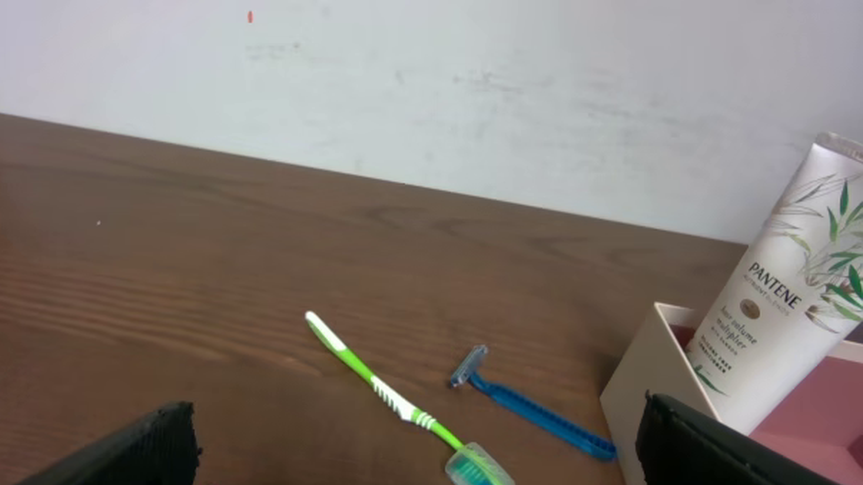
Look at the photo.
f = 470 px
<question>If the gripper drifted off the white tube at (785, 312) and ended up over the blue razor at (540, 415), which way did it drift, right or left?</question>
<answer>left</answer>
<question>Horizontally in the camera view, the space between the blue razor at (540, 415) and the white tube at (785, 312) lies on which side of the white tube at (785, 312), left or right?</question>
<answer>left</answer>
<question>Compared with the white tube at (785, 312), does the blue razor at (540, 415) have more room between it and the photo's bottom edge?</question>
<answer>no</answer>
